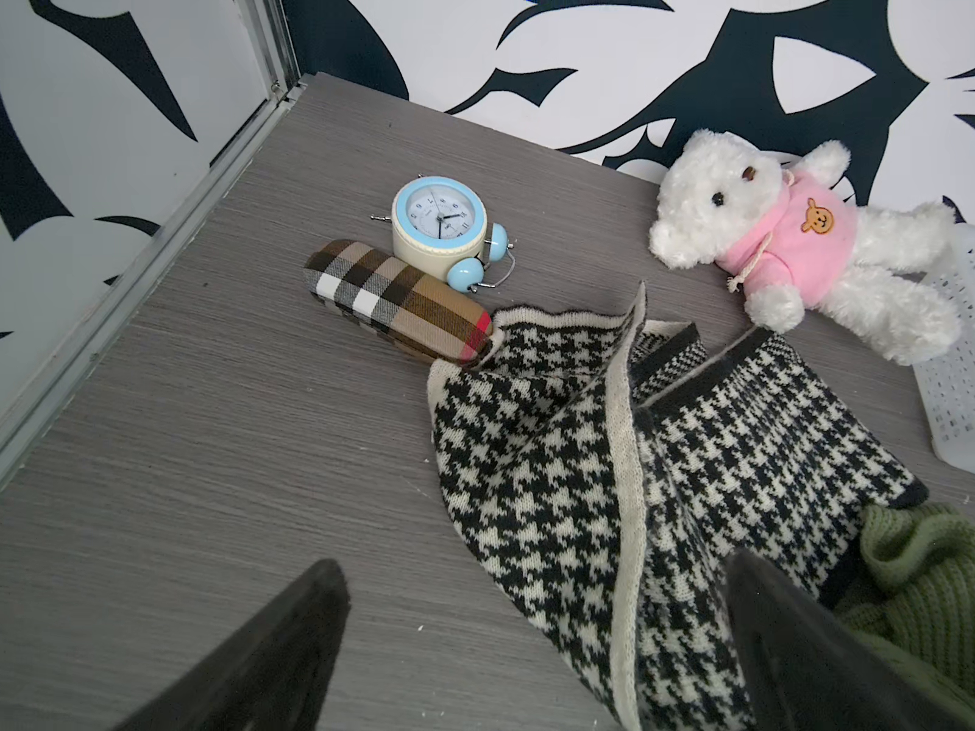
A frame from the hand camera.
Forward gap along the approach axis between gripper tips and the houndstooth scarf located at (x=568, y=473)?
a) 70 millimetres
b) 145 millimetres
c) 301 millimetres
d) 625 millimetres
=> b
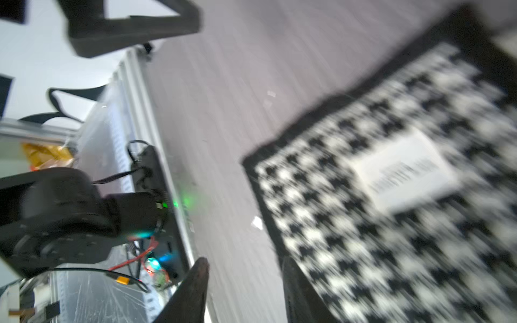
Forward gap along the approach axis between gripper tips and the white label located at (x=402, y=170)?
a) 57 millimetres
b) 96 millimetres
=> a
